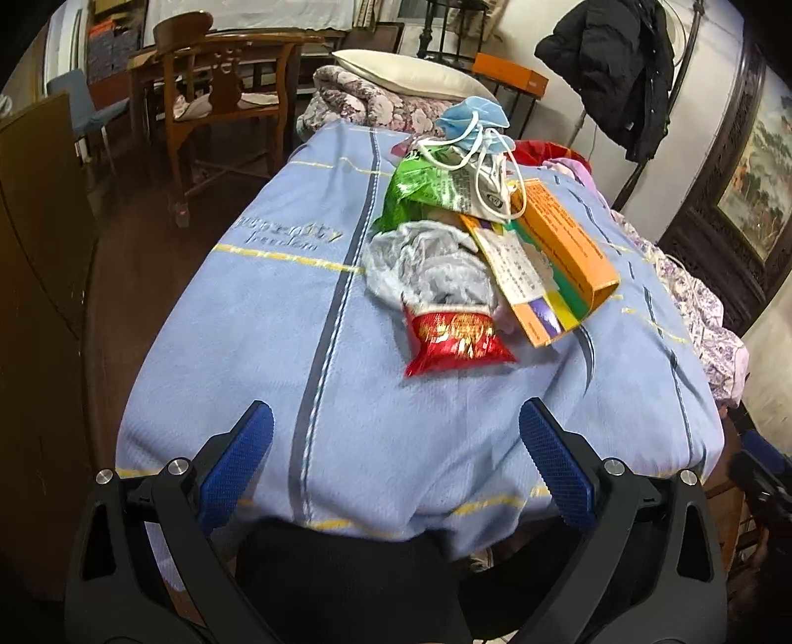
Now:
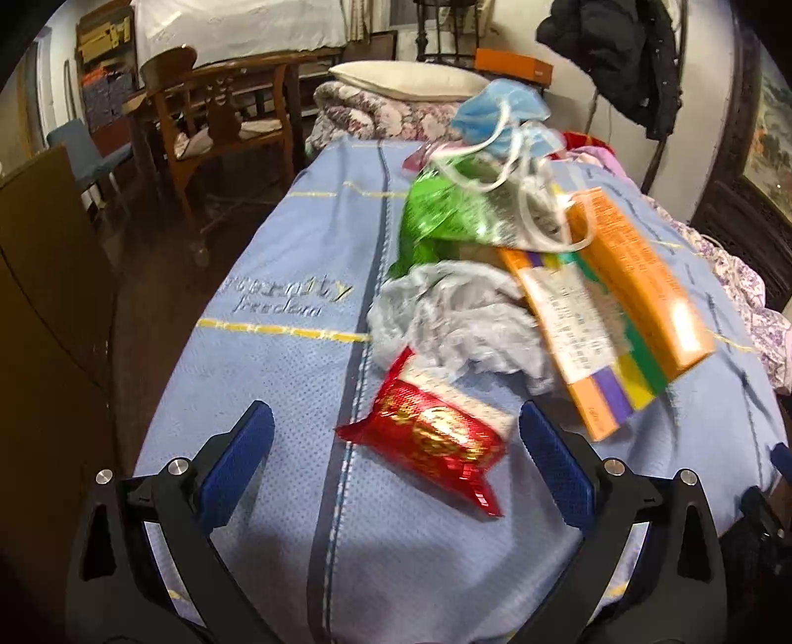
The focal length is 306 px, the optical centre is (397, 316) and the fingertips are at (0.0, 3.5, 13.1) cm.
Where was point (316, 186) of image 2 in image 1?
[315, 158]
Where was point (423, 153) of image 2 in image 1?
[410, 142]
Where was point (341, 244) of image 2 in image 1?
[335, 203]
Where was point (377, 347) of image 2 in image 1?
[370, 277]
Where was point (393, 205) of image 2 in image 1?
[379, 181]
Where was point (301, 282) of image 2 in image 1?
[303, 226]
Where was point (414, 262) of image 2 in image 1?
[396, 216]
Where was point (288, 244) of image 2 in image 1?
[291, 199]
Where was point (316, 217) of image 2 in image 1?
[315, 182]
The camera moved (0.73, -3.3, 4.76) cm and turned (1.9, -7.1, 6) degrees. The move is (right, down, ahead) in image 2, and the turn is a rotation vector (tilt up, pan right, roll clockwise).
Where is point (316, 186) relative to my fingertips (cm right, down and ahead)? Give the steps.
Same point in image 1: (315, 158)
Lens distortion: too large to triangulate
Estimated depth ≈ 26.7 cm
Right of the camera ≈ -7.8 cm
Down from the camera ≈ -12.6 cm
Offset = (right, down, depth) − fingertips = (-7.8, -12.6, 26.7) − (0.0, 3.5, 13.1) = (-7.8, -16.1, 13.6) cm
Would closing now pinch that exact spot? no
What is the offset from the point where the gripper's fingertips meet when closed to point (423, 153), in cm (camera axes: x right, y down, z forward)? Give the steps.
Same point in image 1: (410, 142)
Lens distortion: too large to triangulate
Estimated depth ≈ 25.5 cm
Right of the camera ≈ 2.5 cm
Down from the camera ≈ -15.2 cm
Offset = (right, down, depth) − fingertips = (2.5, -15.2, 25.5) − (0.0, 3.5, 13.1) = (2.5, -18.7, 12.4) cm
Would closing now pinch that exact spot? no
